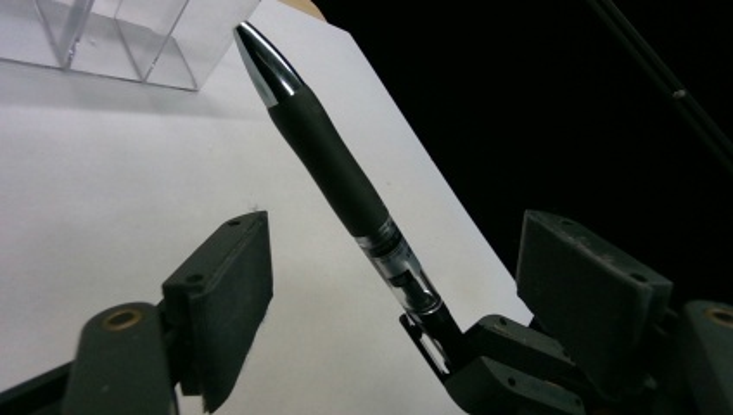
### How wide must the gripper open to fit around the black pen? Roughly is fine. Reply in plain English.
To grasp the black pen, the gripper must open about 1 cm.

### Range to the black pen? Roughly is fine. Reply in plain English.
The z-distance from the camera to the black pen is 8 cm.

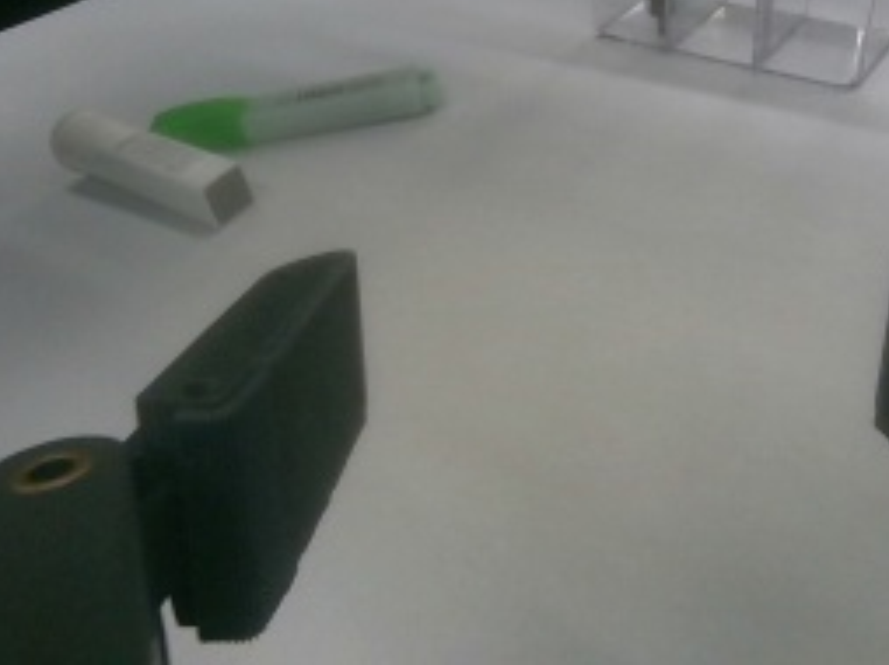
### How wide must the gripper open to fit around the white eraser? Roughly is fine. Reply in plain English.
To grasp the white eraser, the gripper must open about 2 cm.

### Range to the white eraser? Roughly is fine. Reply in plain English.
The z-distance from the camera to the white eraser is 27 cm.

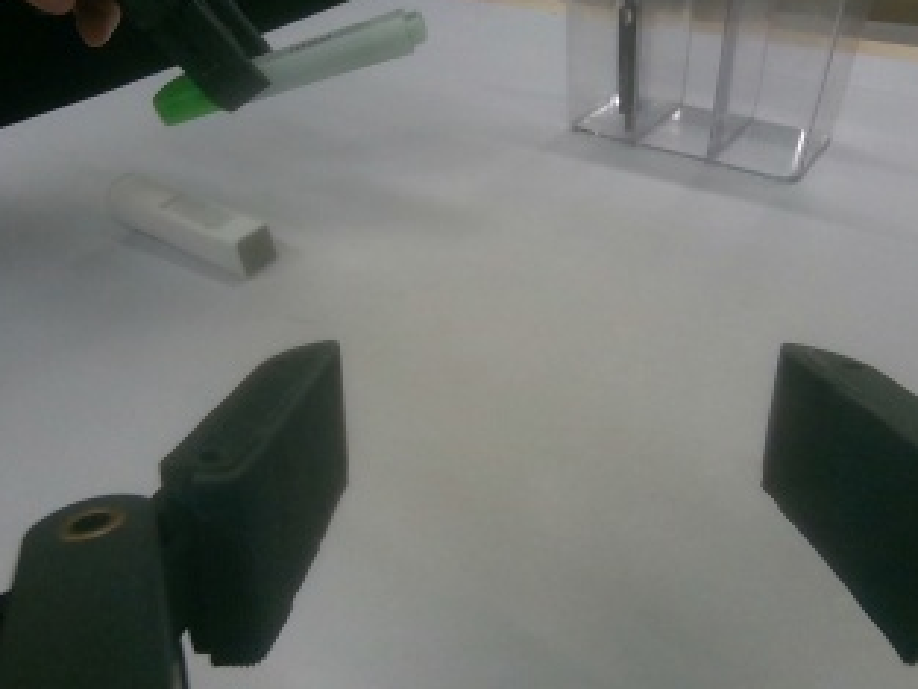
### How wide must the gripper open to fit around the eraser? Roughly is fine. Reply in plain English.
To grasp the eraser, the gripper must open about 2 cm.

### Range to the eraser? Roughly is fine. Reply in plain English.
The z-distance from the camera to the eraser is 27 cm.

